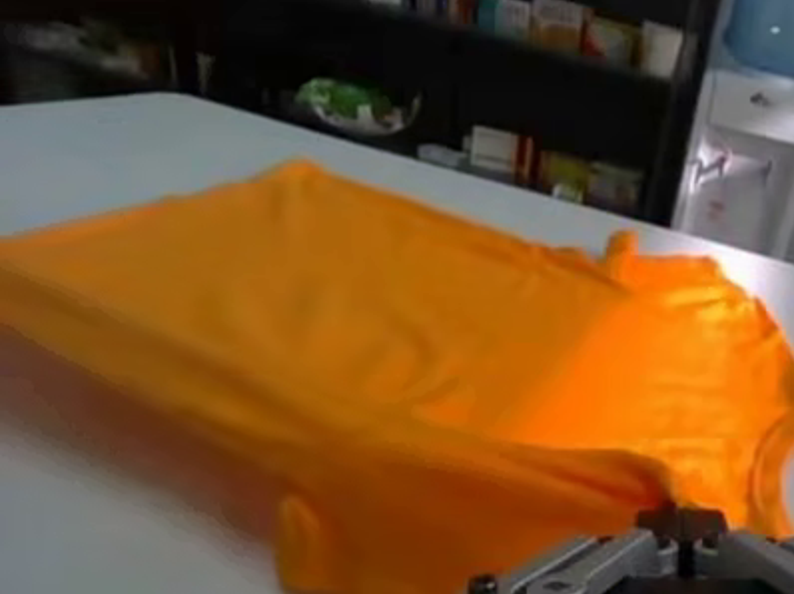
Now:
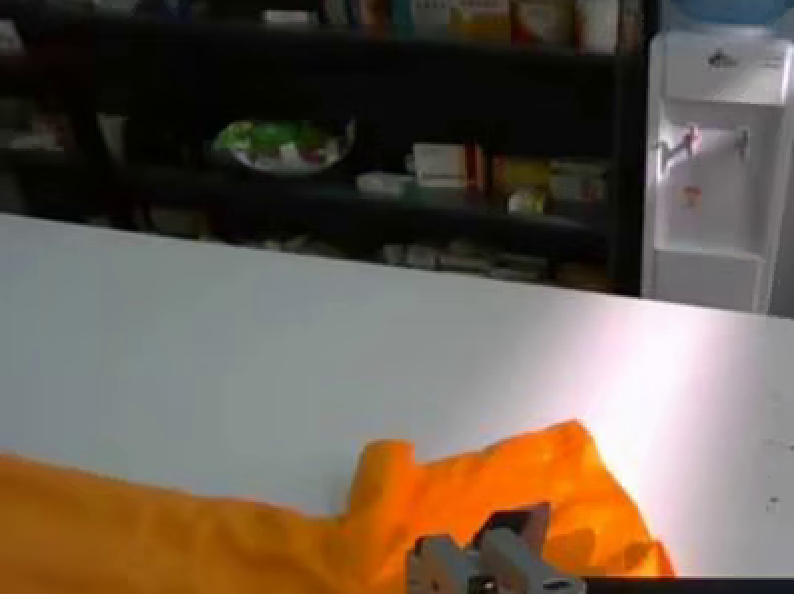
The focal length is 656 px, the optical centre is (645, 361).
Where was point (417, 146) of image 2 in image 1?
[476, 128]
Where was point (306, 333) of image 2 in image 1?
[498, 220]
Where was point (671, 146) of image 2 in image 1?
[705, 164]
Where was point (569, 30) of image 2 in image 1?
[631, 52]
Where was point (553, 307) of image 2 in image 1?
[658, 237]
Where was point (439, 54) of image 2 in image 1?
[511, 53]
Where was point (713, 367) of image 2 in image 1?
[767, 285]
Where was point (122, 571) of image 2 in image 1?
[449, 306]
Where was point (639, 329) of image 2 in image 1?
[717, 258]
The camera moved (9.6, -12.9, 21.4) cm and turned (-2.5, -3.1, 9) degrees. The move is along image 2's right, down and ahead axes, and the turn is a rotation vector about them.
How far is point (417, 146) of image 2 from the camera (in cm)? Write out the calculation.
In image 1: (476, 128)
Lens distortion: small
With the camera's turn undone = (476, 128) rotated by (2.5, 3.1, -9) degrees = (474, 126)
Shift in x = 474 - 417 = 57 px
Pixels from centre = 474 - 645 = -171 px
Depth = (focal length · move right - pixels from centre · move ahead) / shift = (656 · 9.6 - (-171) · 21.4) / 57 = (6297.6 - (-3659.4)) / 57 = 9957 / 57 = 174.7 cm
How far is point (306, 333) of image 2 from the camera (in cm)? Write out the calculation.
In image 1: (498, 220)
Lens distortion: small
With the camera's turn undone = (498, 220) rotated by (2.5, 3.1, -9) degrees = (511, 214)
Shift in x = 511 - 306 = 205 px
Pixels from centre = 511 - 645 = -134 px
Depth = (focal length · move right - pixels from centre · move ahead) / shift = (656 · 9.6 - (-134) · 21.4) / 205 = (6297.6 - (-2867.6)) / 205 = 9165.2 / 205 = 44.7 cm
